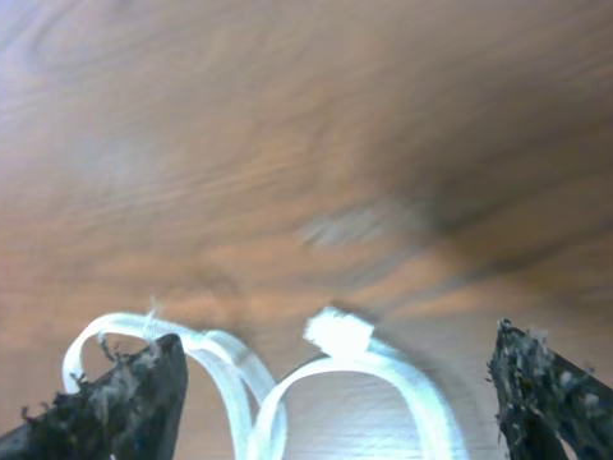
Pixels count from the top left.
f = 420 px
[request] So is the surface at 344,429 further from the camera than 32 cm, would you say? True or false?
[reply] False.
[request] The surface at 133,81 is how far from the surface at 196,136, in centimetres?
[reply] About 8.0 cm.
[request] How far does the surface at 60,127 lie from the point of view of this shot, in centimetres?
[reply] About 32.7 cm.
